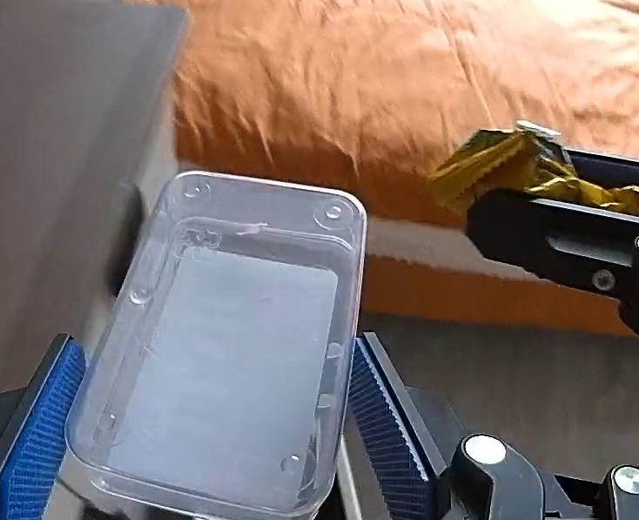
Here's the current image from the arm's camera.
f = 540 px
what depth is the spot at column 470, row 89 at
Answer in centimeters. 84 cm.
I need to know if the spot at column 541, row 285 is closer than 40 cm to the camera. No.
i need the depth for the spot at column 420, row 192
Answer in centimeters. 74 cm.
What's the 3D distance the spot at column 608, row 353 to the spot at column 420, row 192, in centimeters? 84 cm.
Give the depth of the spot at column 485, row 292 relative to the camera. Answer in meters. 0.92 m.
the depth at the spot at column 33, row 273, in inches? 8 in.
